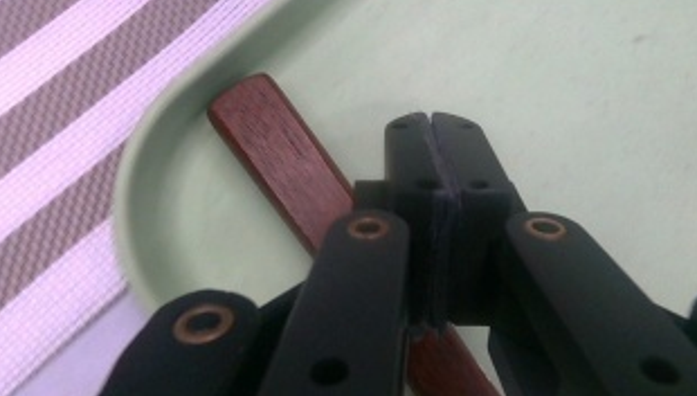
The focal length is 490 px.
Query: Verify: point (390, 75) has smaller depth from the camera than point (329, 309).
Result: no
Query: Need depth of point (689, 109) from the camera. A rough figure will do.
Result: Around 11cm.
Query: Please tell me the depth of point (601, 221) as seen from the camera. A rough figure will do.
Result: Around 11cm.
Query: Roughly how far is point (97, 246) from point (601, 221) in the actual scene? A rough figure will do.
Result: ~11cm
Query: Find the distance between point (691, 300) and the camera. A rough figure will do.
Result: I'd estimate 10cm.
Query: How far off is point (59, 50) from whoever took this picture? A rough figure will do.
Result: The depth is 12cm.
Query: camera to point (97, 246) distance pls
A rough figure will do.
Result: The depth is 11cm.
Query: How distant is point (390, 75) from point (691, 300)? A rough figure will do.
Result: I'd say 9cm.
